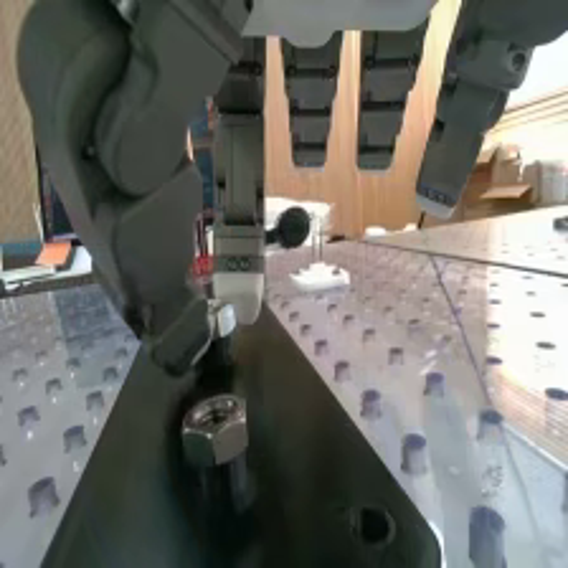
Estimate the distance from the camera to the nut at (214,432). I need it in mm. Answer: 67 millimeters.
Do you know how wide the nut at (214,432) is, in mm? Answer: 13 millimeters.
